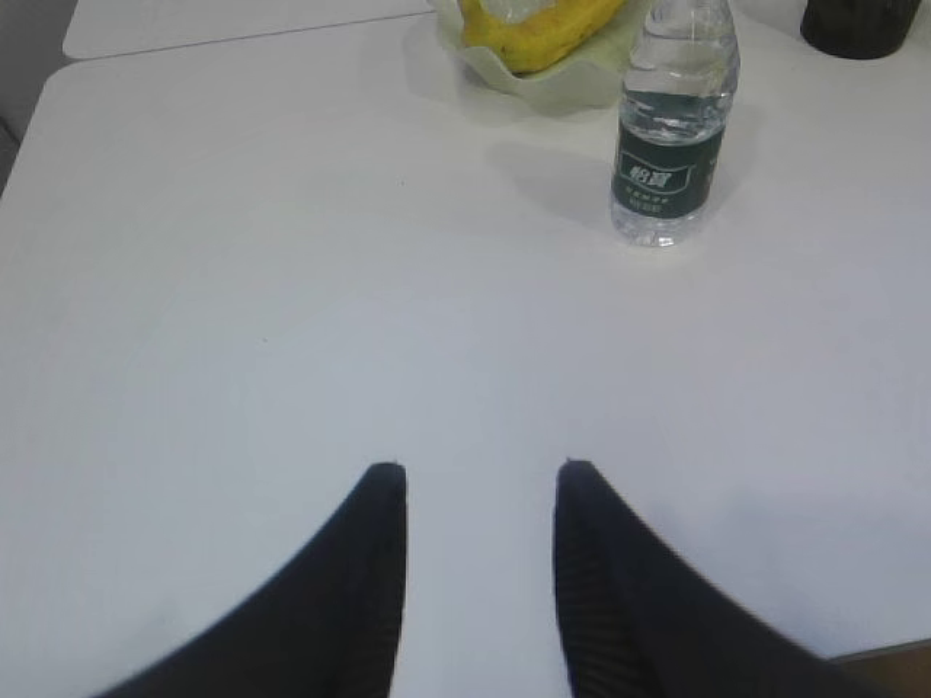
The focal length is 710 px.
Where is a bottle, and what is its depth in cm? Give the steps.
Position in the image: (680, 80)
Edge pixels: (621, 106), (722, 133)
Size in the image = sqrt((722 - 621)^2 + (133 - 106)^2) = 105 px
Physical size: about 5.8 cm
Distance = focal length * physical size / size in the image = 710 * 5.8 / 105 = 39.2 cm
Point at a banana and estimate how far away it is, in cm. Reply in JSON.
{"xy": [531, 44], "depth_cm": 55.3}
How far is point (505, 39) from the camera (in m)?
0.536
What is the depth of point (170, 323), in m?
0.444
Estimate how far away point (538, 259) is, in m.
0.455
